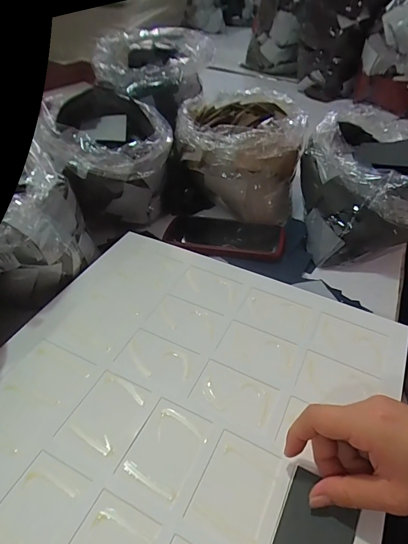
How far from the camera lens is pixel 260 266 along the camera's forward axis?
0.506m

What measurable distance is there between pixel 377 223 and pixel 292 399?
278 millimetres

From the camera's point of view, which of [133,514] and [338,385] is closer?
[133,514]

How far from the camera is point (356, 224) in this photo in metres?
0.493

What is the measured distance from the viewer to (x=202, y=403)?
320mm

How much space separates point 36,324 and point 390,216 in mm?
438

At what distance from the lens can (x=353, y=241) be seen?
1.642ft

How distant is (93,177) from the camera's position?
0.487 m

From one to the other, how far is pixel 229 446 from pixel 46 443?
0.477ft

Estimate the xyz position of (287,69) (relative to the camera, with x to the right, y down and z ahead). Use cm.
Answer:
(27.0, -65.9, 120.8)

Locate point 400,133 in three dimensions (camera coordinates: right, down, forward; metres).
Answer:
(0.294, -0.207, 0.555)

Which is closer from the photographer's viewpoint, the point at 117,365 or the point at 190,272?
the point at 117,365

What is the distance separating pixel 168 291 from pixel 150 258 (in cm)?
6.3

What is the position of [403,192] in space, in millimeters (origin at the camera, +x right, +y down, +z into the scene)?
(249, -98, 462)

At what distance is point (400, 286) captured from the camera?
49.9cm

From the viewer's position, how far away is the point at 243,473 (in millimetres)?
282

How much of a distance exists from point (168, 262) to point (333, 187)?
25.9 cm

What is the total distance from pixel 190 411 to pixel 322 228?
32.6 centimetres

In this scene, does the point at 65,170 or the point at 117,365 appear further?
the point at 65,170

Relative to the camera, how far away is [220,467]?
283 mm

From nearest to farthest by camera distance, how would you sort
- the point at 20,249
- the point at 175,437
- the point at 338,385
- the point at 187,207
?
the point at 175,437, the point at 338,385, the point at 20,249, the point at 187,207

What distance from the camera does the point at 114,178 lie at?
49.0 cm

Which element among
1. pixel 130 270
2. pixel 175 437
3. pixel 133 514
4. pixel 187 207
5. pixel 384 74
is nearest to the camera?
pixel 133 514
